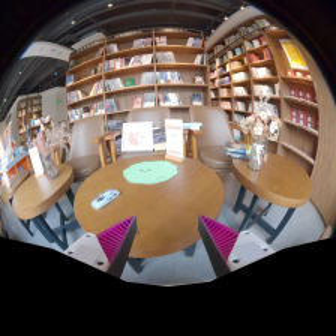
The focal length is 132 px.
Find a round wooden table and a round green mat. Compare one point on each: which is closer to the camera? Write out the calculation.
Round wooden table: at (165, 207), depth ≈ 38.5 cm
Round green mat: at (150, 173), depth ≈ 58.2 cm
Comparison: 38.5 < 58.2
Closer to the camera: round wooden table
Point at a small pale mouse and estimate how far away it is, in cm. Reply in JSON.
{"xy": [105, 197], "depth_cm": 40.4}
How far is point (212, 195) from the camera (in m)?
0.42
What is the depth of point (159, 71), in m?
1.85
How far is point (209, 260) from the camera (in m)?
0.63
